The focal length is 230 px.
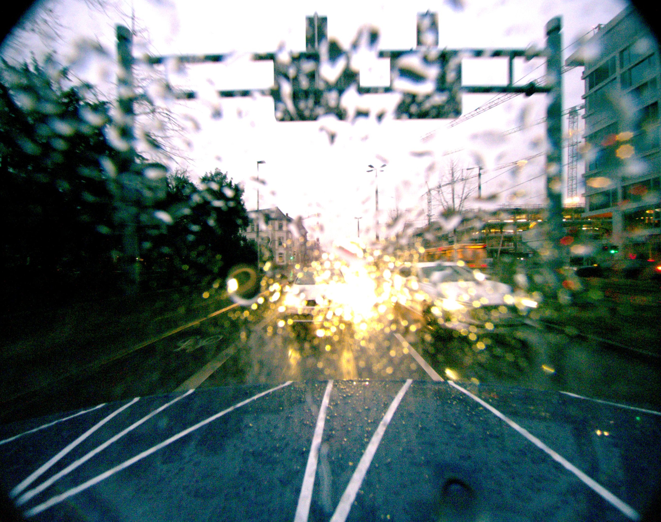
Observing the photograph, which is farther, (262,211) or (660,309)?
(262,211)

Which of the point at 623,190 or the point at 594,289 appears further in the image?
the point at 623,190

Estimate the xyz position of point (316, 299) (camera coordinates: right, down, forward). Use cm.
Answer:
(-36, 85, 553)

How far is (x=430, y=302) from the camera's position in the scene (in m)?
5.23

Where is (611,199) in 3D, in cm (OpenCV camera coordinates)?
(3976, -904, 3295)

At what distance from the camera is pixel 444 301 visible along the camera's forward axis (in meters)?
4.99

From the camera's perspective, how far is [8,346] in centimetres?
336

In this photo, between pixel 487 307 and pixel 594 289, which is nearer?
pixel 487 307

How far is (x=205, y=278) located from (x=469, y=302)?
1195 centimetres

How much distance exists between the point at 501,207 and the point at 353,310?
7916 centimetres

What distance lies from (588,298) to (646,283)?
9.89 meters

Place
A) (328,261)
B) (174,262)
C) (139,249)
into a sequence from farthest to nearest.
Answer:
(328,261) > (139,249) > (174,262)

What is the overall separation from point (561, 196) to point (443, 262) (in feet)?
70.8

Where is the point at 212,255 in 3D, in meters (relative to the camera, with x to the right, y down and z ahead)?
(-6.32, -0.41, 12.32)

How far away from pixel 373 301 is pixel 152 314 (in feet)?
23.7

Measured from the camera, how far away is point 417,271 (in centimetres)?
686

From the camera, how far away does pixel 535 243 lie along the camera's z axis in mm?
54283

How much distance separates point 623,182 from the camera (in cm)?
3162

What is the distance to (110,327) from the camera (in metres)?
4.90

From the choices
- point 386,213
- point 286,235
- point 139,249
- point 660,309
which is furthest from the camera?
point 286,235

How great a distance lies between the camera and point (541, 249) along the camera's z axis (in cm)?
5290

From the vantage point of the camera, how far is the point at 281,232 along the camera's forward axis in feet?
185

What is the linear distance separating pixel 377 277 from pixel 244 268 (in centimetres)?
1223
